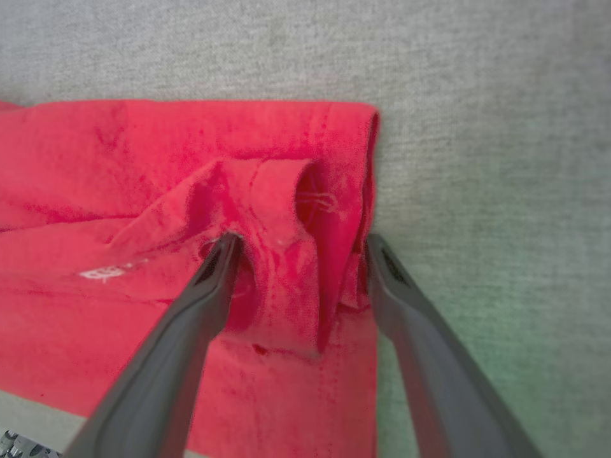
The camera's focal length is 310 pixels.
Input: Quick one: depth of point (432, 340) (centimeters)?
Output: 6.9 centimeters.
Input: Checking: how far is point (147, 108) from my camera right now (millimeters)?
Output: 108 millimeters.
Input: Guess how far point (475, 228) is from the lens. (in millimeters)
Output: 88 millimeters.
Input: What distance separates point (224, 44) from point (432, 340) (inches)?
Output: 4.3 inches.
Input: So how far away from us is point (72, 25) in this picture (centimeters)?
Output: 12.0 centimeters.
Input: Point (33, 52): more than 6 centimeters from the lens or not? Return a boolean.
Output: True
